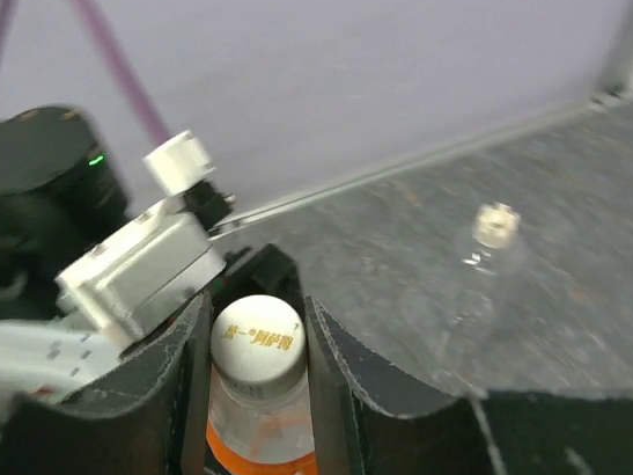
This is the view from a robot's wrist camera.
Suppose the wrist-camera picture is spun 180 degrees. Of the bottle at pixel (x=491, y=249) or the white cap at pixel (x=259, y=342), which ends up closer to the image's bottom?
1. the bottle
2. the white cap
1
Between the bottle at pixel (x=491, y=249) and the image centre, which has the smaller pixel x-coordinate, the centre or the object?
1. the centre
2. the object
1
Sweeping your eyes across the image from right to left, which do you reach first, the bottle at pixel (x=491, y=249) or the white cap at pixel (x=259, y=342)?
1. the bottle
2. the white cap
1
